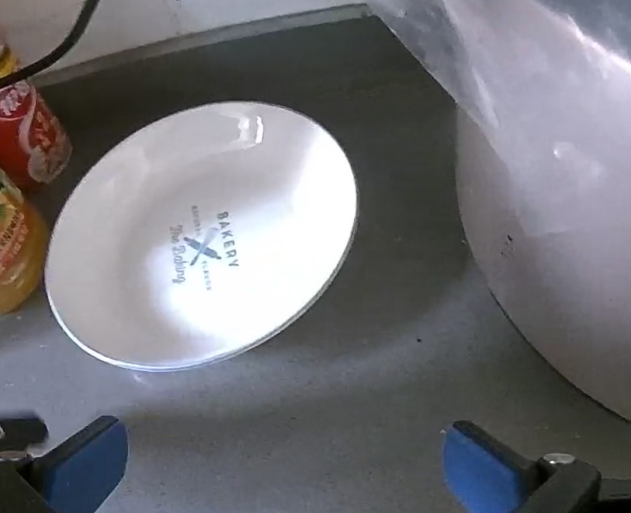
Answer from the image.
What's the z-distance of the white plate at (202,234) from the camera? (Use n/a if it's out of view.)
roughly 32.7 centimeters
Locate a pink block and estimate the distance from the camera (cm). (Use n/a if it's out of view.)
n/a
